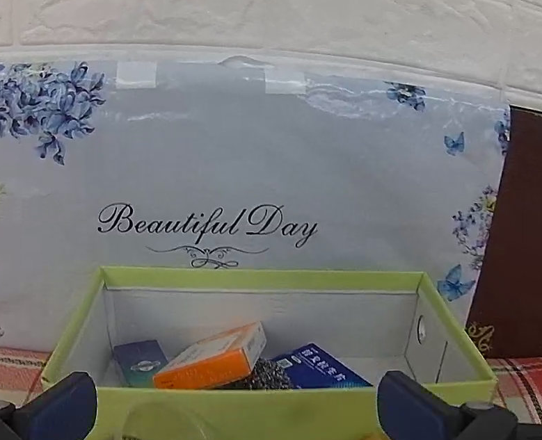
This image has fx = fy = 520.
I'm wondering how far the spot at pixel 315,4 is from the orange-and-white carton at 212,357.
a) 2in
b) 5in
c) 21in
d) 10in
d) 10in
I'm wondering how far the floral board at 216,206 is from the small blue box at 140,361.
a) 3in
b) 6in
b) 6in
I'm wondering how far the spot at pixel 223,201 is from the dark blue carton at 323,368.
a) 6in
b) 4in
a) 6in
